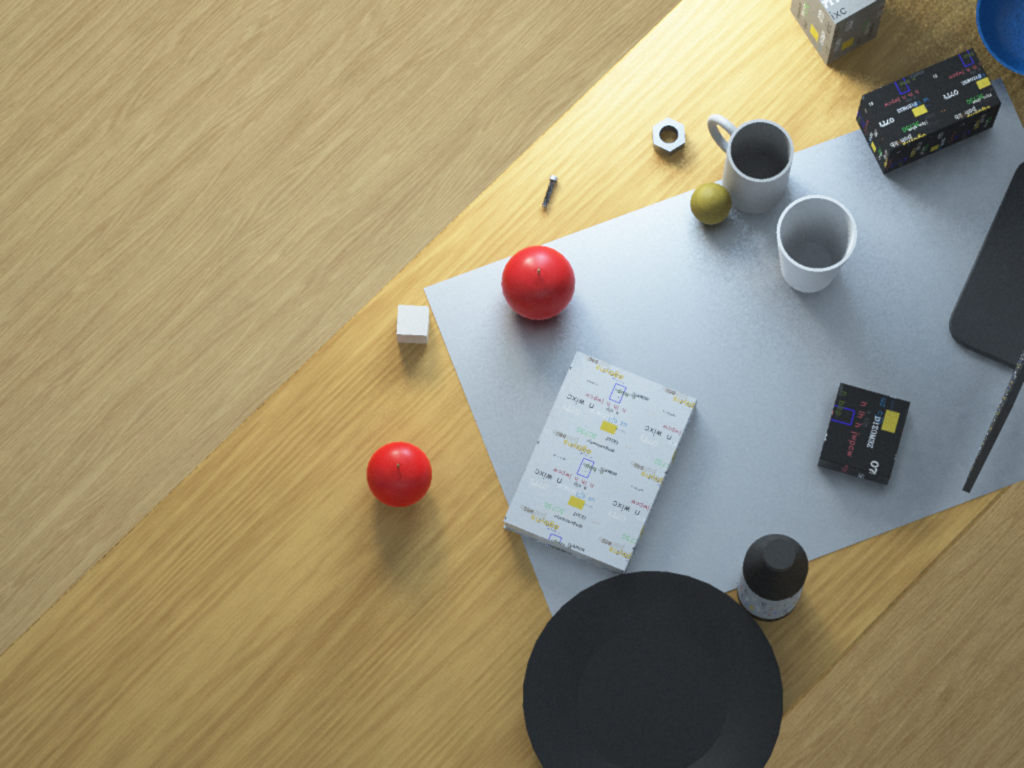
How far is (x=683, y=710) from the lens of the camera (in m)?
3.632

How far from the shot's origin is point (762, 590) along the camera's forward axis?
3.546 metres

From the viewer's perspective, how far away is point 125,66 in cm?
463.8

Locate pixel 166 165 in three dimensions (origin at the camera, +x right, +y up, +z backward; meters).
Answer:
(-0.433, 0.274, -4.602)

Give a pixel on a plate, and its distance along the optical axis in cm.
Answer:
[652, 679], 364.0 cm

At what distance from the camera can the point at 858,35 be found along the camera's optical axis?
12.414 ft

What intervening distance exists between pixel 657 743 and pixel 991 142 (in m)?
0.719

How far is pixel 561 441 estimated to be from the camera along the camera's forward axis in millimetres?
3681

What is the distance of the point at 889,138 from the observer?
3717 millimetres

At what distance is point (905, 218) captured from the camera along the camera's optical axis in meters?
3.772

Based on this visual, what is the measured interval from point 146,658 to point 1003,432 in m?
0.890

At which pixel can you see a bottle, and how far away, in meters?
[772, 577], 3.528 meters

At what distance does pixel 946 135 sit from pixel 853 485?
37.3cm

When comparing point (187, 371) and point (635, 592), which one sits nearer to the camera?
point (635, 592)

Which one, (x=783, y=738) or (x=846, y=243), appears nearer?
(x=846, y=243)

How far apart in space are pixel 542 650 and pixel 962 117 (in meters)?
0.688

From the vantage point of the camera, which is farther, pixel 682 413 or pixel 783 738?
pixel 783 738

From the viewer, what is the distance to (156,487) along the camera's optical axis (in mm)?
4492

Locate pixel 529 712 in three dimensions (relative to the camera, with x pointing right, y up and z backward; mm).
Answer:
(17, -323, -3616)
